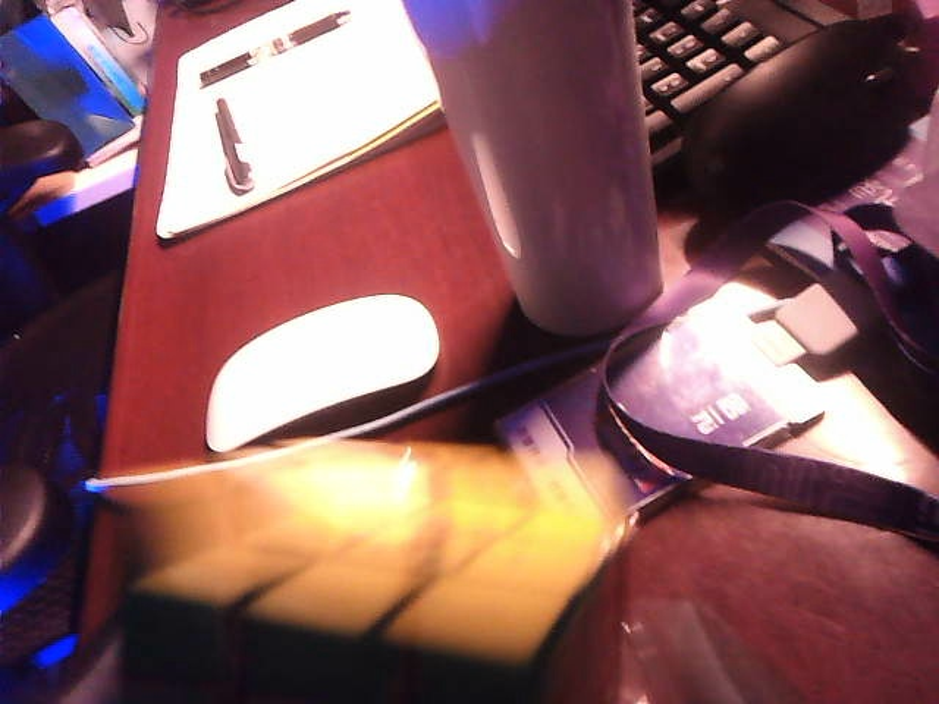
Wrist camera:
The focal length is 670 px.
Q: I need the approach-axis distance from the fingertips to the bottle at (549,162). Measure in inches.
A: 6.0
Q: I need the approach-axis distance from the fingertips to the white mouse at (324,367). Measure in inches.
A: 7.4
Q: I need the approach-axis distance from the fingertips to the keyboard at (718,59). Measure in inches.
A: 11.0
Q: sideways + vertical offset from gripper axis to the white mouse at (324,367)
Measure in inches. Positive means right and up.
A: (-2.5, -3.2)
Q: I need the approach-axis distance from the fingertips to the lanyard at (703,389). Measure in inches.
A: 5.5
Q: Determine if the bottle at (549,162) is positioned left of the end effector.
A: no
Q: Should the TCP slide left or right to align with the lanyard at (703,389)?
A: right
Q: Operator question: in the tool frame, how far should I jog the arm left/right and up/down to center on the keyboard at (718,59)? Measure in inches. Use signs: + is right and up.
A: (4.6, 1.3)
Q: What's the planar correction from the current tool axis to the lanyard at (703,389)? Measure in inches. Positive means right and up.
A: (3.5, -2.3)
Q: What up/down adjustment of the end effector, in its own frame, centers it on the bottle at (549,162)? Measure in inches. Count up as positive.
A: 0.8
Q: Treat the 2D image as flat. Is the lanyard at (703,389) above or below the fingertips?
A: above
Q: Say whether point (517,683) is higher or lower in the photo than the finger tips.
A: lower
